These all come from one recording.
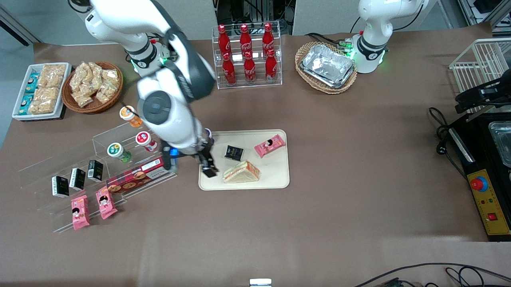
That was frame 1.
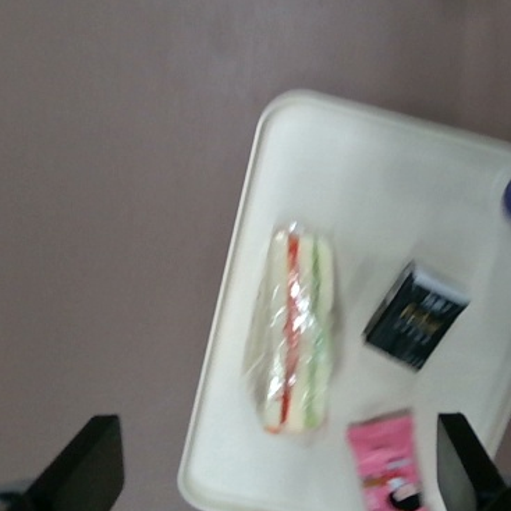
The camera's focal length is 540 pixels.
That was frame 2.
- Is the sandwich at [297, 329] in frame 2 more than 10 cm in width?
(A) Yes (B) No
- B
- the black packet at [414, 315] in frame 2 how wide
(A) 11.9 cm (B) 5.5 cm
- B
